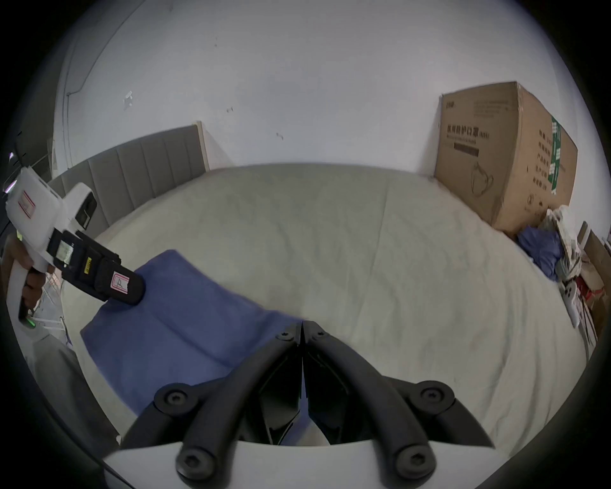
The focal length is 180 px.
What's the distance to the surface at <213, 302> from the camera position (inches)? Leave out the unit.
8.5

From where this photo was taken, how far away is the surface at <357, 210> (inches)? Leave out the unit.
16.8

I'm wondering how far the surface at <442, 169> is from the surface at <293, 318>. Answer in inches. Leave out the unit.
40.6

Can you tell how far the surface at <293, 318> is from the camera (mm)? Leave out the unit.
201

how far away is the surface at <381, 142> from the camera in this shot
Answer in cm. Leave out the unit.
84.1

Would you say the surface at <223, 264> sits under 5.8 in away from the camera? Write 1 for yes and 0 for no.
0

